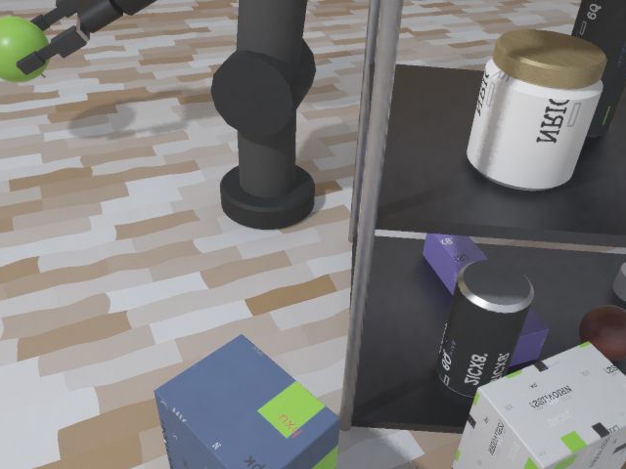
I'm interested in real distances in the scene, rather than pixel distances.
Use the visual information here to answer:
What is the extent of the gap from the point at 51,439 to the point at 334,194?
0.47m

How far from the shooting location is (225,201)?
2.509 ft

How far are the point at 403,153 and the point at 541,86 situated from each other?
0.12 metres

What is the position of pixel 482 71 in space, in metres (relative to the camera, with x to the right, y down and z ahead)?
(0.176, -0.169, 0.598)

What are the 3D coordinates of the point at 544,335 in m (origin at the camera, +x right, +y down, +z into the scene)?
(0.228, 0.100, 0.565)

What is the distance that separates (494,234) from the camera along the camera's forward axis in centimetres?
39.0

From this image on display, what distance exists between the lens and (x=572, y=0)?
5.545 feet

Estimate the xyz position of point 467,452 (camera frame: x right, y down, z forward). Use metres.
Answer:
(0.107, 0.153, 0.403)

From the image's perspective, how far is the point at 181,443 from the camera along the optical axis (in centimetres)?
37.2

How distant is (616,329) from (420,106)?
289 millimetres

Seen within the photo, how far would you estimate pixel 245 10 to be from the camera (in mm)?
625

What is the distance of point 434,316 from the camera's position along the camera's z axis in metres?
0.63

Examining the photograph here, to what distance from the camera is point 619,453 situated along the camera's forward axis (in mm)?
381

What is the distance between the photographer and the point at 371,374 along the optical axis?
0.57 m

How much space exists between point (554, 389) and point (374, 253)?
1.188 feet

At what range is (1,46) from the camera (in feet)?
2.36

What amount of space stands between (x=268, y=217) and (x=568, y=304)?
0.37 meters
